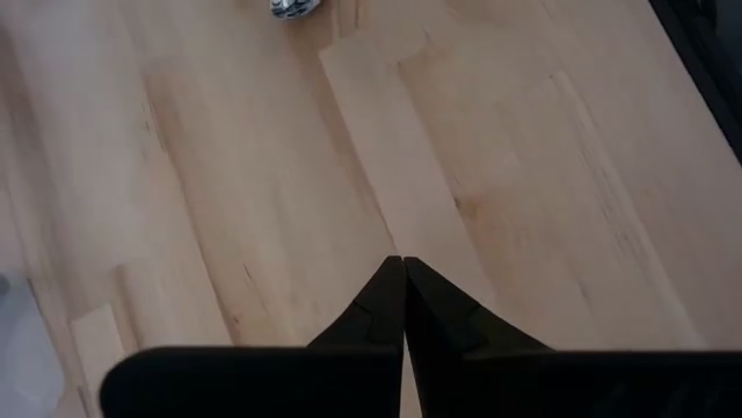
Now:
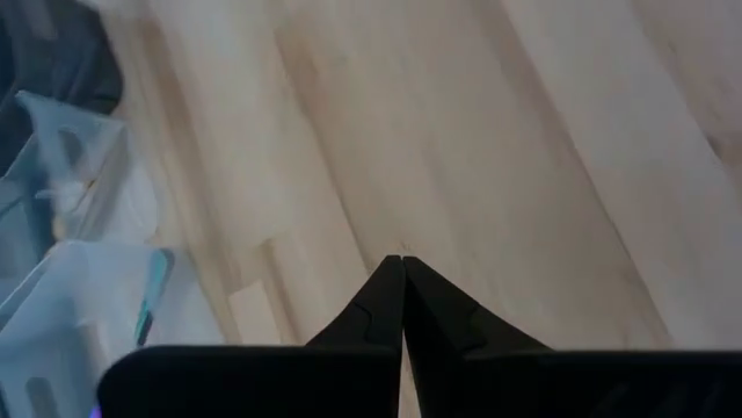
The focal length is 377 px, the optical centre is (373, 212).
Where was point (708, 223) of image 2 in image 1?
[454, 257]
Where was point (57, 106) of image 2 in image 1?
out of view
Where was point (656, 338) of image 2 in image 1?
hidden
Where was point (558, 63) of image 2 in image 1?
[367, 135]
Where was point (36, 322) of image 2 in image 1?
out of view
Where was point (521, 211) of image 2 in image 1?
[338, 245]
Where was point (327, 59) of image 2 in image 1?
[190, 105]
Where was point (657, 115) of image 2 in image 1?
[427, 180]
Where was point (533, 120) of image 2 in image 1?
[349, 175]
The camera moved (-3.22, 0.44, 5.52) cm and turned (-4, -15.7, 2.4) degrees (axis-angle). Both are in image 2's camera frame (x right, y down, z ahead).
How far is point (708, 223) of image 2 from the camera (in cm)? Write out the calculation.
In image 1: (454, 257)
Lens distortion: small
Without the rotation = (454, 257) rotated by (4, 15.7, -2.4) degrees = (573, 228)
Parallax in x = 573 - 708 = -135 px
Pixels from centre = 573 - 373 = 200 px
Depth = (focal length · move right - pixels from centre · move ahead) / parallax = (377 · (-3.22) - 200 · 5.52) / (-135) = (-1213.94 - 1104) / (-135) = -2317.94 / (-135) = 17.2 cm
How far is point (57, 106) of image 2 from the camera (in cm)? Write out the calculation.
In image 1: out of view, so can't triangulate
Depth by eye ≈ 31.8 cm
